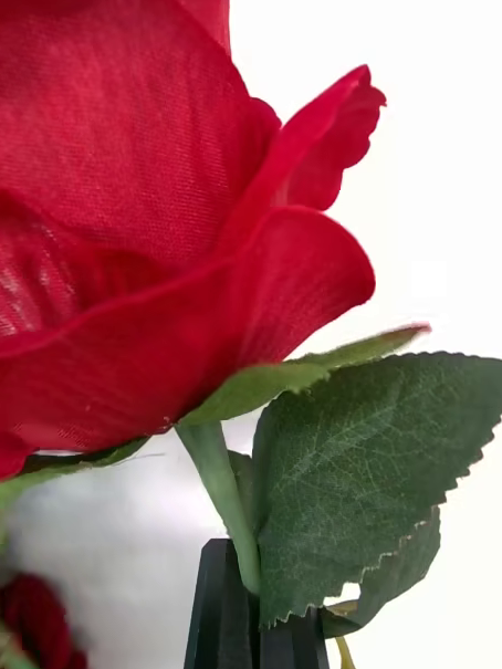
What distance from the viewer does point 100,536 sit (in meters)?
0.180

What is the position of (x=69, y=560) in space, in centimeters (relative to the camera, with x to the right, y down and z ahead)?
(-7.9, 9.8, 18.6)

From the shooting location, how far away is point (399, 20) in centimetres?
13.0

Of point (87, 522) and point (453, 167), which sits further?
point (87, 522)

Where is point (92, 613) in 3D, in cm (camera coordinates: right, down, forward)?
(-6.9, 12.1, 18.6)

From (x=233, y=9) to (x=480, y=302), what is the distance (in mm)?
125

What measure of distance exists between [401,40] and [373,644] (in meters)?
0.202

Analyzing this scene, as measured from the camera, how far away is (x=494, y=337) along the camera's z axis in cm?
13.4

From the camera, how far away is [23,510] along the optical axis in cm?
18.9

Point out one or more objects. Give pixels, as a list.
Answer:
- thin green stem (221, 487)

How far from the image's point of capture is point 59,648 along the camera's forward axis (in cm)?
18.1

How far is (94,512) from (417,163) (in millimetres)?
179

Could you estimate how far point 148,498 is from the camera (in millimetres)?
172

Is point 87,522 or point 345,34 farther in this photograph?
point 87,522

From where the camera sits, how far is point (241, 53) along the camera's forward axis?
0.470ft

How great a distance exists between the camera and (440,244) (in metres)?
0.135

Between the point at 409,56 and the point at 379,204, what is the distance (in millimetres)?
44

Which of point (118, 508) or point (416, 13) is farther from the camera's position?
point (118, 508)
